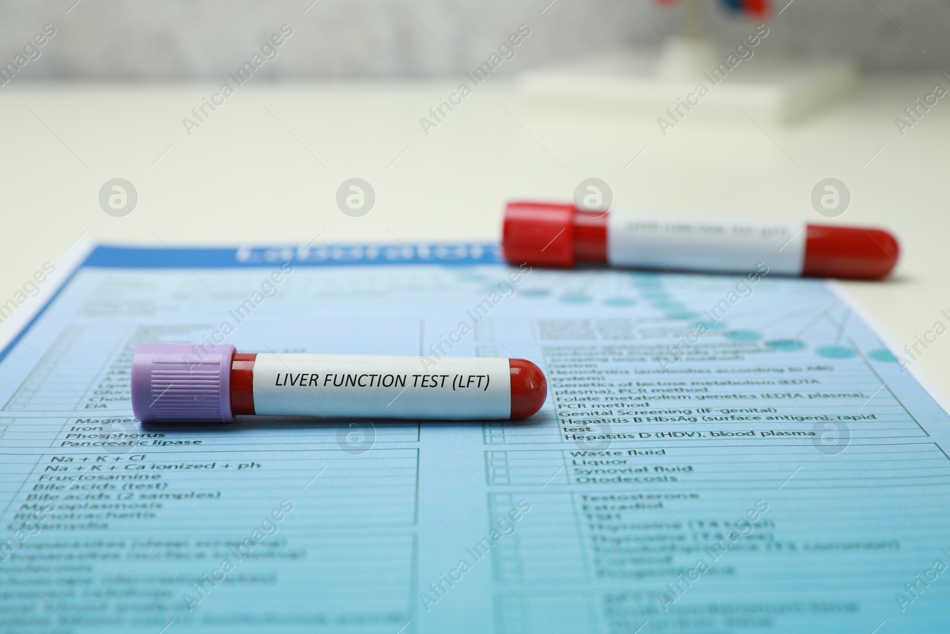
Measure the width of the purple tube cap at <183, 383> from the image.
The width of the purple tube cap at <183, 383> is 0.016 m.
Estimate the actual length of the blood sample tube at <326, 386>.
End to end, the blood sample tube at <326, 386> spans about 0.083 m.
Range to the blood sample tube at <326, 386>?
Measured from the camera, the blood sample tube at <326, 386> is 0.256 m away.
Could you estimate how far the purple tube cap at <183, 383> is from the camera?
Seen from the camera, the purple tube cap at <183, 383> lies at a depth of 0.255 m.
The purple tube cap at <183, 383> is how far from the blood sample tube at <326, 386>?
The estimated distance from the purple tube cap at <183, 383> to the blood sample tube at <326, 386> is 0.029 m.
